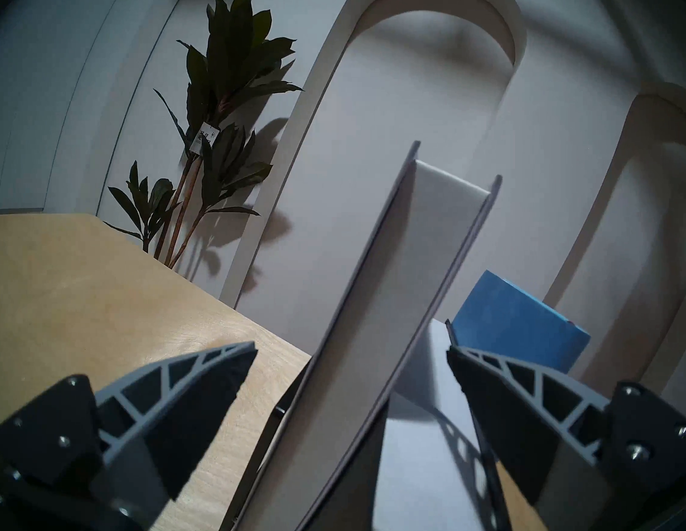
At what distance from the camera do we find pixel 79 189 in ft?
5.544

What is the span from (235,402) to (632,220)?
1.688 m

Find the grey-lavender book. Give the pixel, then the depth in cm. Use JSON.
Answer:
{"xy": [413, 280], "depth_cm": 10.1}

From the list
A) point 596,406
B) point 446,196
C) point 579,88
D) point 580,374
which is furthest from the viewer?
point 580,374

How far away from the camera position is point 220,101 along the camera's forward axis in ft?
3.606

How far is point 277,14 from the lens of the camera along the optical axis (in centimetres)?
121.0

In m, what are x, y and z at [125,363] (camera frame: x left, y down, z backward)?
(0.235, 0.106, -0.290)

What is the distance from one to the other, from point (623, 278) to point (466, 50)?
1.294 meters

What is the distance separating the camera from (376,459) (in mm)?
93

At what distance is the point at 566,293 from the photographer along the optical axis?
1.221 metres

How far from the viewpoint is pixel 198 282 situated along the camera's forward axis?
1459mm

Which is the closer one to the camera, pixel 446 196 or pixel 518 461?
pixel 518 461

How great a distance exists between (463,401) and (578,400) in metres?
0.089

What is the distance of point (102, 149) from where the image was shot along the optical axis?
170.9cm

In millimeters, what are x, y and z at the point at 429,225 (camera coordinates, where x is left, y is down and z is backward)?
(-29, -14, -98)

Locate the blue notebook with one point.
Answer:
(512, 333)

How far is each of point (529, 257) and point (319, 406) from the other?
1.218 m

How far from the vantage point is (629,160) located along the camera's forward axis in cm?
108.0

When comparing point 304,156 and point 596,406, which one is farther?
point 304,156
